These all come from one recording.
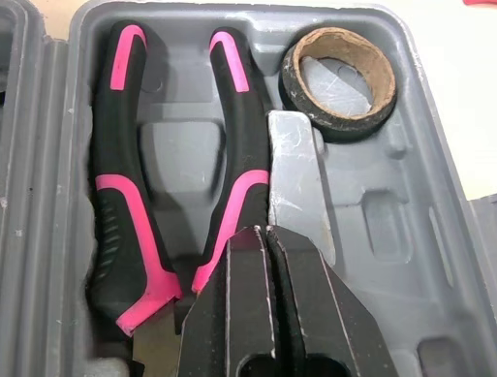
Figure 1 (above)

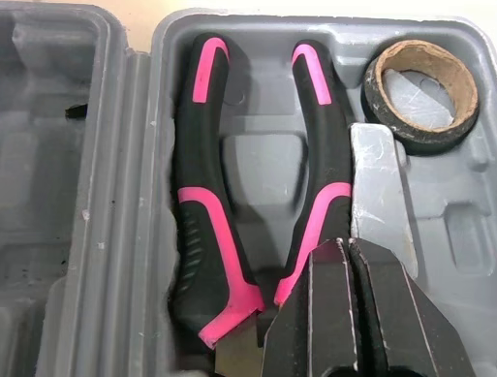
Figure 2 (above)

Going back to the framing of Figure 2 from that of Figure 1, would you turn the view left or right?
left
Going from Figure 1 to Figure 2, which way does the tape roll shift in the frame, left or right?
right
